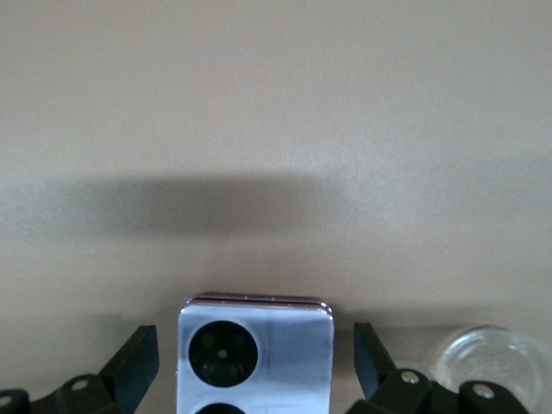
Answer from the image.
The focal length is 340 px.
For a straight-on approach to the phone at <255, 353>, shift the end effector 0.000 meters to the left and 0.010 meters down.
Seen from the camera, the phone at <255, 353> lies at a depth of 0.160 meters.
